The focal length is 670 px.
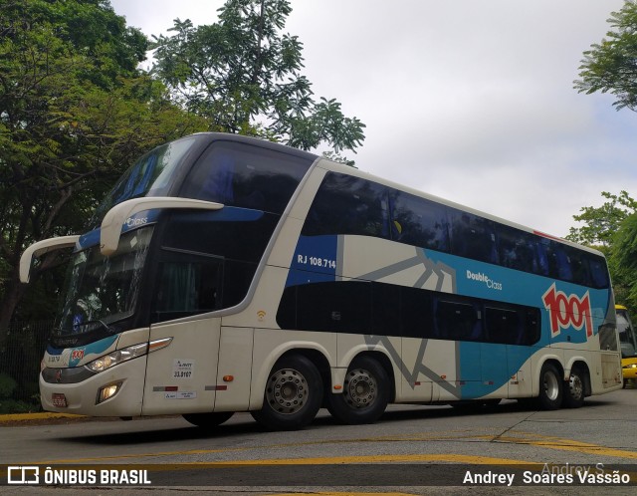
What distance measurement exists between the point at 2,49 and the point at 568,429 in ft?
43.7

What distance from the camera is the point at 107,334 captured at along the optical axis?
838 cm

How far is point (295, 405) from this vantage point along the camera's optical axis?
31.7 ft

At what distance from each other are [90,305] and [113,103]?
8115mm

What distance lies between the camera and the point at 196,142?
934 centimetres

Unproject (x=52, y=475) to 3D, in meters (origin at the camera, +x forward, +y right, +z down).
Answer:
(5.89, -2.33, 1.99)

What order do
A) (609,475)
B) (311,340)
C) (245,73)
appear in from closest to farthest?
(609,475), (311,340), (245,73)

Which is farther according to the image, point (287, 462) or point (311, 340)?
point (311, 340)

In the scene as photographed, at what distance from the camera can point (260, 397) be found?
9211mm

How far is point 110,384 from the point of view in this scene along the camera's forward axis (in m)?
8.15

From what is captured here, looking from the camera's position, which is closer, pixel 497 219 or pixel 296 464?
pixel 296 464

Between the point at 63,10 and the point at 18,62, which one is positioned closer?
the point at 18,62

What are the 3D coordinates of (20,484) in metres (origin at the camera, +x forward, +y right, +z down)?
(5.60, -2.48, 1.97)

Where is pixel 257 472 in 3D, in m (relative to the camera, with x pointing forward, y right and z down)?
(5.82, -0.53, 1.94)

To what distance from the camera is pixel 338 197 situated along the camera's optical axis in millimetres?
10836

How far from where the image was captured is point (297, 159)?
1050 centimetres

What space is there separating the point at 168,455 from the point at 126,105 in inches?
438

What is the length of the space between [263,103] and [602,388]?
14.3 meters

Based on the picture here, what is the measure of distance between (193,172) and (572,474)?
5.98 m

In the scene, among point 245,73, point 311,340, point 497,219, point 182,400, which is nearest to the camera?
point 182,400

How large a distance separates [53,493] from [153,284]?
359cm

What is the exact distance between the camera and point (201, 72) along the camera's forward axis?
26141 mm

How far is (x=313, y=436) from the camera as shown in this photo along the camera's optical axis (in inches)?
345
